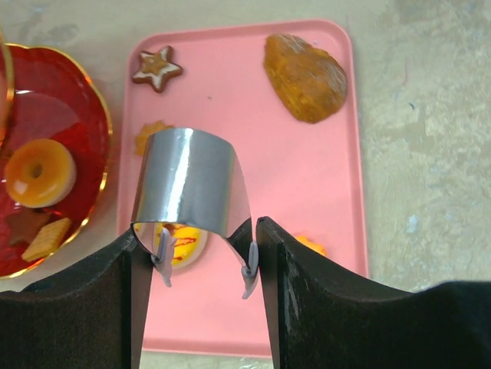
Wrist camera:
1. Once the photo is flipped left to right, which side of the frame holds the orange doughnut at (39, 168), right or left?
Right
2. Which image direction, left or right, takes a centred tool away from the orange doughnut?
Right
